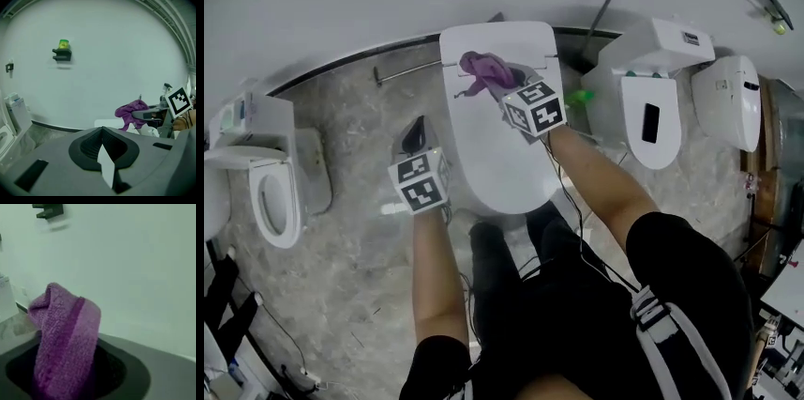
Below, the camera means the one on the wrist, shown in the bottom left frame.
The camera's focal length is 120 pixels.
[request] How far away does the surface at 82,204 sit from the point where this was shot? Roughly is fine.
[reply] I'd say 460 mm.
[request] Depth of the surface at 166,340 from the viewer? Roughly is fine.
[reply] Estimated at 630 mm.
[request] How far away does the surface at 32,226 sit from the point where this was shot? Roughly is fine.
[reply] 682 mm.
